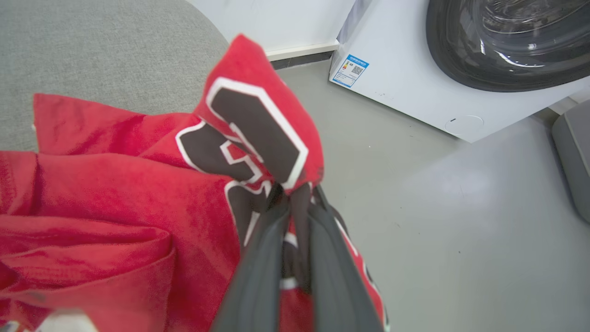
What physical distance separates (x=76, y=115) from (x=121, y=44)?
0.368 feet

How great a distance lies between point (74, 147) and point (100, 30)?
147mm

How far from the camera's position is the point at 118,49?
0.637 ft

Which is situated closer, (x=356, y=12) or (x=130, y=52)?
(x=130, y=52)

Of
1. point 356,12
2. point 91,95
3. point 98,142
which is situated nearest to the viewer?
point 98,142

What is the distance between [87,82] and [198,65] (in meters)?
0.090

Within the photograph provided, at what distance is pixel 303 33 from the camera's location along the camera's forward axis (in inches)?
25.39

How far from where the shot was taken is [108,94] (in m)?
0.171

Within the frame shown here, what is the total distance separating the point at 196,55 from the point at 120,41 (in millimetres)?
65

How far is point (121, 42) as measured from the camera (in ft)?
0.652

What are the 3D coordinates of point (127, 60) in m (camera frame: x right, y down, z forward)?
(-0.145, -0.090, 0.192)

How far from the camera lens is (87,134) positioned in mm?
125

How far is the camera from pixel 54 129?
11.8 cm

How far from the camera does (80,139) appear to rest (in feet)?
0.402

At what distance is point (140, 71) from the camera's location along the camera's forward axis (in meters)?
0.191

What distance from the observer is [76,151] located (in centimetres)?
12.1

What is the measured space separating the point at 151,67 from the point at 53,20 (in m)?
0.099

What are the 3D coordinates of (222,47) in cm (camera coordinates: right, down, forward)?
(-8.2, -13.4, 25.7)

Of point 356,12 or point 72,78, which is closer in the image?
point 72,78

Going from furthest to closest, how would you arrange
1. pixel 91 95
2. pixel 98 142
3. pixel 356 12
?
pixel 356 12 → pixel 91 95 → pixel 98 142

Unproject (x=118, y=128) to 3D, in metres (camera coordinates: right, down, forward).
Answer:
(-0.108, -0.021, 0.136)

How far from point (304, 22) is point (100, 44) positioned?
54.1 cm
